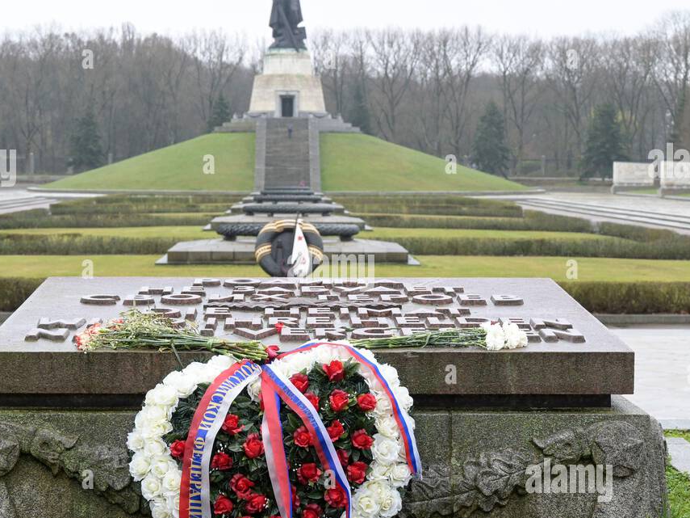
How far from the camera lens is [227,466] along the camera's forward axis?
3.71 meters

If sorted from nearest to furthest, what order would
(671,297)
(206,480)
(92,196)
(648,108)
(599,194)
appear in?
1. (206,480)
2. (671,297)
3. (92,196)
4. (599,194)
5. (648,108)

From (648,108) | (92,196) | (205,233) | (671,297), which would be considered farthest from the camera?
(648,108)

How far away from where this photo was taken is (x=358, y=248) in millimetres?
15954

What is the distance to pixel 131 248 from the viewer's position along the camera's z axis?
17.7 meters

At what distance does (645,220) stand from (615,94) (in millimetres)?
40748

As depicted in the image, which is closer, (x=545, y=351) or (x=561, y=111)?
(x=545, y=351)

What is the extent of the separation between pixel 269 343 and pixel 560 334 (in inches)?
42.9

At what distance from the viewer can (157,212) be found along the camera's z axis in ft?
94.8

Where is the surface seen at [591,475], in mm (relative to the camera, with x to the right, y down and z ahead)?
(862, 757, 3990)

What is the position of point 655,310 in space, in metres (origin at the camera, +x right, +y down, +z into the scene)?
(3.21, 0.54, 11.86)

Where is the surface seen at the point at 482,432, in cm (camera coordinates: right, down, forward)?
(48, 61, 402)

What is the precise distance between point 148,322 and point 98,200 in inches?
1212

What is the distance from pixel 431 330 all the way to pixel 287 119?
45.9 m

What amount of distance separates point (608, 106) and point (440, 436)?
2408 inches

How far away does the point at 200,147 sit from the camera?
47670mm

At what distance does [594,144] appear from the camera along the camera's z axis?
208 feet

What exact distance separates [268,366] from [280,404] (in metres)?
0.14

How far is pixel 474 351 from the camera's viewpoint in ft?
13.2

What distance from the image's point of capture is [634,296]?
1184 centimetres

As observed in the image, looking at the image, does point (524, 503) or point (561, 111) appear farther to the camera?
point (561, 111)

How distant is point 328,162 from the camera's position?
4510 cm
